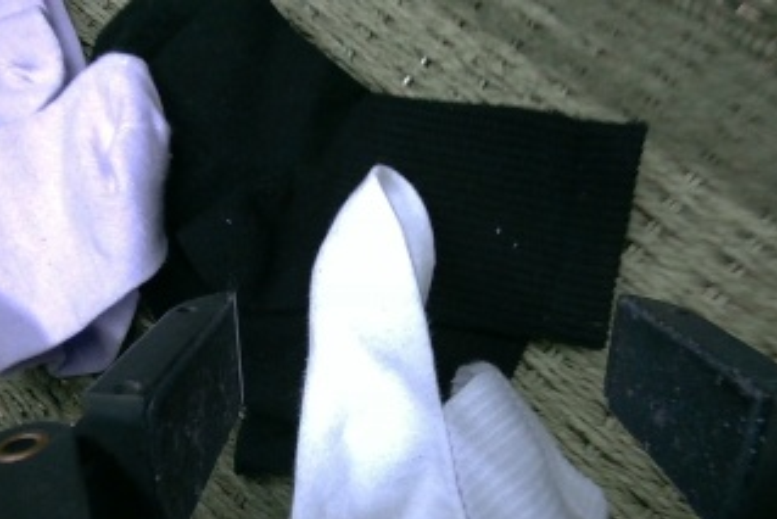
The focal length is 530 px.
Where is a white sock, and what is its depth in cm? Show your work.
Position in the image: (42, 193)
Edges: (26, 121), (119, 339)
Size in pixels = √((119 - 26)² + (339 - 121)²) = 237 px
Physical size ≈ 8.2 cm
Distance from the camera = focal length × physical size / size in pixels = 530 × 8.2 / 237 = 18.3 cm
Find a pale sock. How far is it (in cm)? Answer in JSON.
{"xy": [534, 503], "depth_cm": 13.5}
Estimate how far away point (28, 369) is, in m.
0.176
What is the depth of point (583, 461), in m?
0.170
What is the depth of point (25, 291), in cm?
17.1
